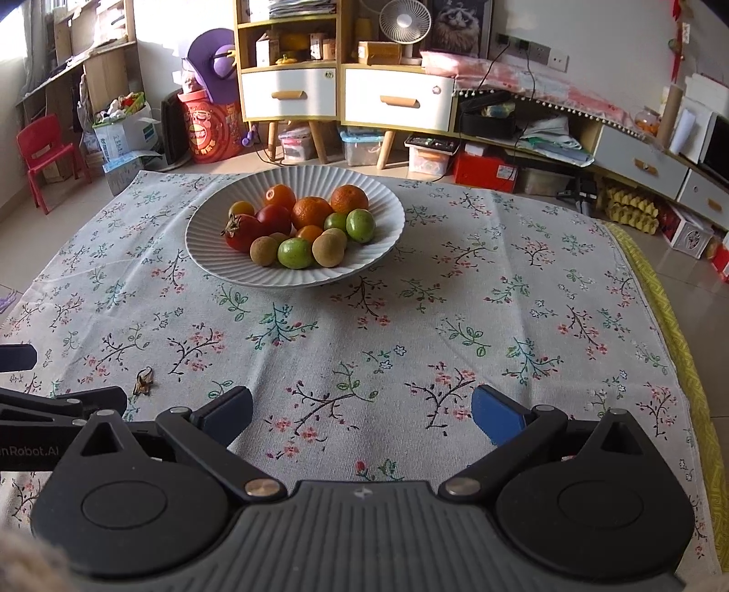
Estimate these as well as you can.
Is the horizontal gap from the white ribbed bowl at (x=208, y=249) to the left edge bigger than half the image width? no
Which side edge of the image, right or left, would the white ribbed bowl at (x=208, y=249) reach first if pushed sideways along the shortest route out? left
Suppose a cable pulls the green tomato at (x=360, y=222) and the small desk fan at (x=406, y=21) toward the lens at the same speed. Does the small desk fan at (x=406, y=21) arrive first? no
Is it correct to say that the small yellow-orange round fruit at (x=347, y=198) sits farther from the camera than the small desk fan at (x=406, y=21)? no
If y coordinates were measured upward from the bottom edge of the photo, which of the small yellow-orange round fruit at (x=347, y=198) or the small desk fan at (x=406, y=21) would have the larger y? the small desk fan
